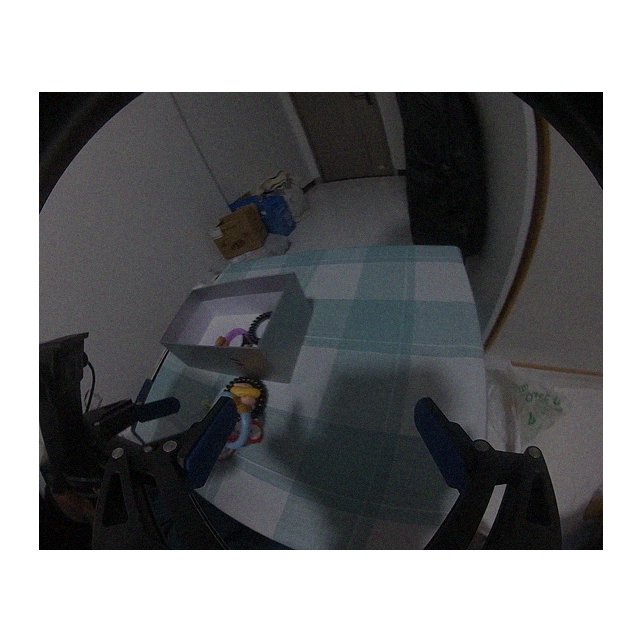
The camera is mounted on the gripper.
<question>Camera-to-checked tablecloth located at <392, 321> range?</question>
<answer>roughly 8.7 inches</answer>
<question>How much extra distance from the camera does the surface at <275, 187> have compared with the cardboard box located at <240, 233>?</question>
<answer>roughly 6.1 inches</answer>
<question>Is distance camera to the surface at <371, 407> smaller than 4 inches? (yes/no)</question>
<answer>no</answer>
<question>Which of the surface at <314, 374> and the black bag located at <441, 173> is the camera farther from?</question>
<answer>the black bag located at <441, 173></answer>
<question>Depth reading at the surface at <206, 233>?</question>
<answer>roughly 40.7 inches</answer>
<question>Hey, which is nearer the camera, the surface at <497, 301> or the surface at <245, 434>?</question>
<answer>the surface at <245, 434></answer>
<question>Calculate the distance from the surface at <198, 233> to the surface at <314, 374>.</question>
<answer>roughly 48.4 inches</answer>
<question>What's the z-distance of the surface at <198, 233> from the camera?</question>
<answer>roughly 38.7 inches</answer>
